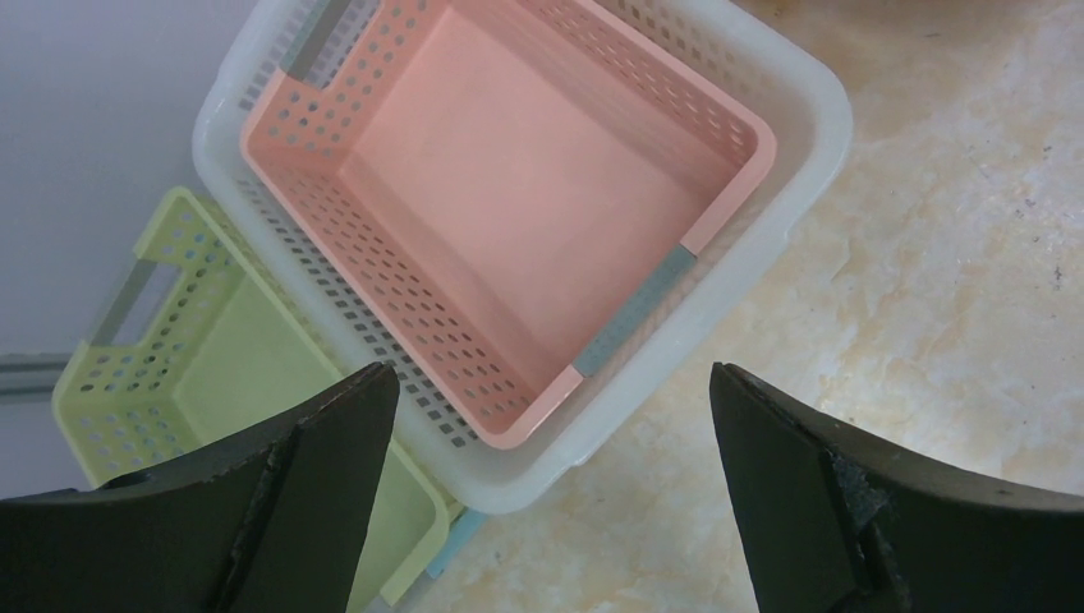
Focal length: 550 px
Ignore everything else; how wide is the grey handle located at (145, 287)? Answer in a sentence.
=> The physical width of the grey handle located at (145, 287) comes out to 3.2 cm.
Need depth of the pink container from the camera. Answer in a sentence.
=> The distance from the camera to the pink container is 38.9 cm.
